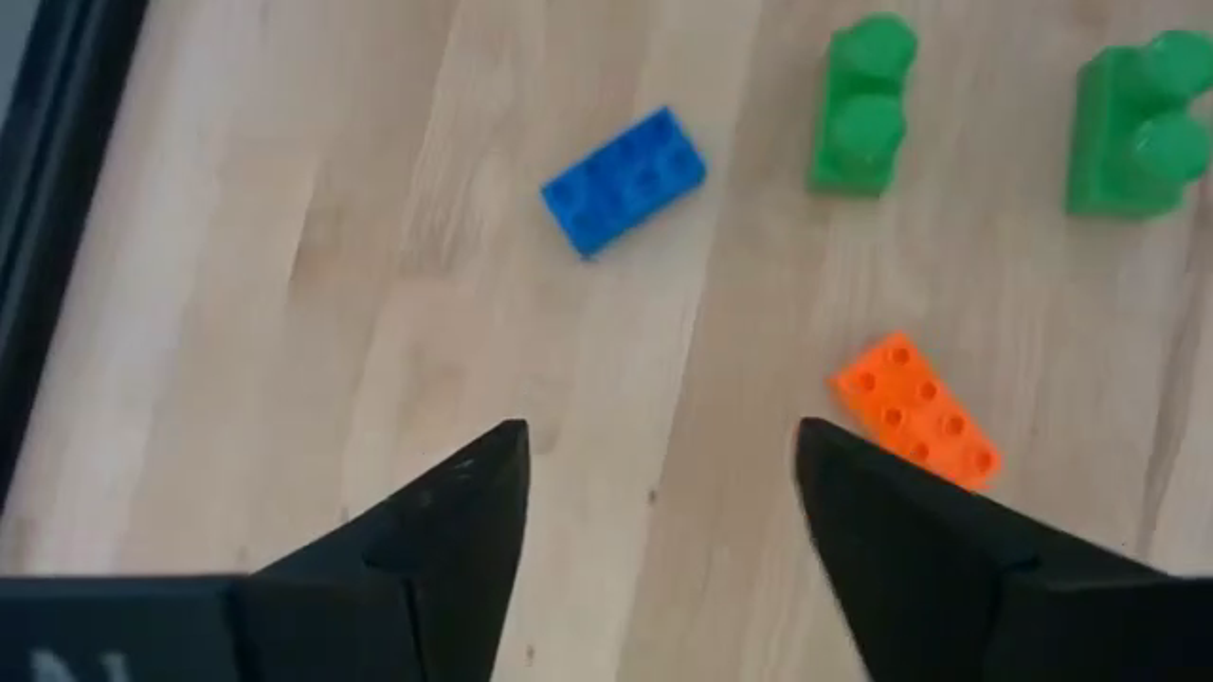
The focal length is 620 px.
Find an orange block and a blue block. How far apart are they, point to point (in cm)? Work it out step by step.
Orange block: at (895, 394), depth ≈ 22.7 cm
Blue block: at (647, 167), depth ≈ 24.5 cm
Difference in the image plane ≈ 12.8 cm
Depth difference = 24.5 - 22.7 = 1.8 cm
Distance = sqrt(difference in the image plane^2 + depth difference^2) = sqrt(12.8^2 + 1.8^2) = 12.9 cm
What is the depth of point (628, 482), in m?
0.256
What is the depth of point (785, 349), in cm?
25.3
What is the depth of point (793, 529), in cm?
24.7
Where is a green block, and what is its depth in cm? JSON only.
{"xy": [874, 48], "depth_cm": 22.4}
